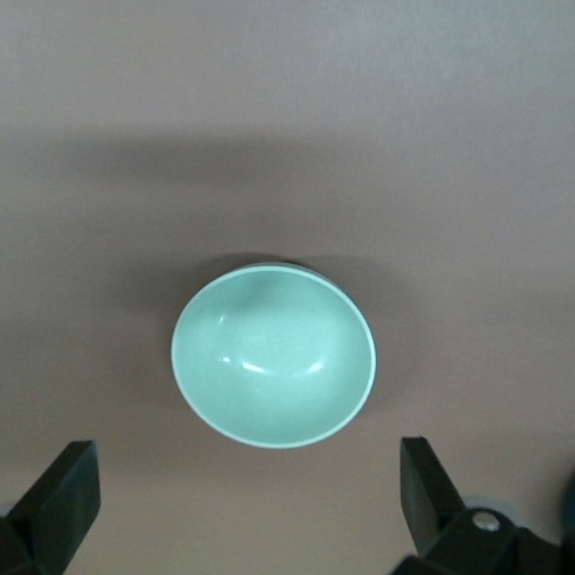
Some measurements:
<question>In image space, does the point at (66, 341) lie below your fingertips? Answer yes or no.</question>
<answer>No.</answer>
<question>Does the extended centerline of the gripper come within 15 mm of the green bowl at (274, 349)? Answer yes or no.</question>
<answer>no</answer>
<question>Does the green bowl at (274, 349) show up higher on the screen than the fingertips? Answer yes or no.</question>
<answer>Yes.</answer>
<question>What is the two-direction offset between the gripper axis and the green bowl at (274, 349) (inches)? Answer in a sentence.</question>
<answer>In the gripper's own frame, pointing the fingers straight at the green bowl at (274, 349) calls for a shift of 0.2 in right and 1.4 in down.</answer>
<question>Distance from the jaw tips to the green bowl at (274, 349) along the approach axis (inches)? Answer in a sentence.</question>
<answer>Depth-wise, along the approach, the green bowl at (274, 349) lies in front of the fingers by 8.8 in.</answer>
